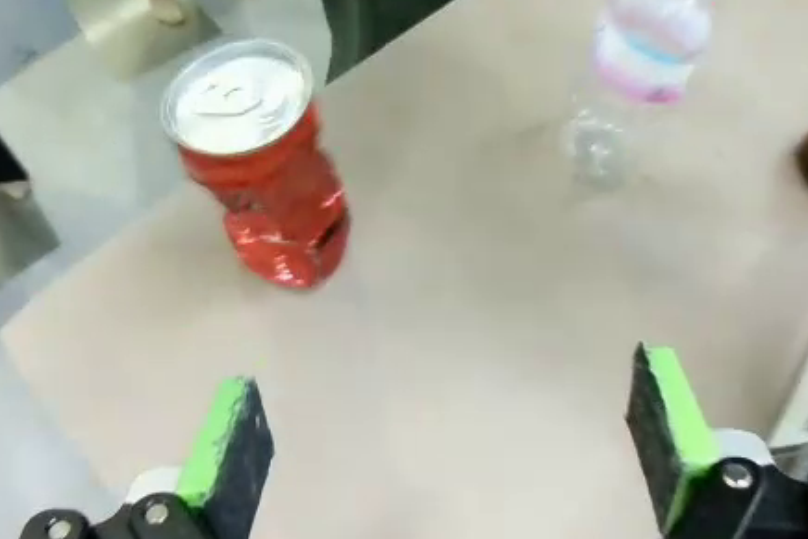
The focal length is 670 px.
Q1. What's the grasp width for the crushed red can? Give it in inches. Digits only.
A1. 1.8

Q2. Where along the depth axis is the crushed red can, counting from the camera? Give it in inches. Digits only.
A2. 8.7

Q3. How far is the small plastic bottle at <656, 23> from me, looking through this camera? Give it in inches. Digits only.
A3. 10.1

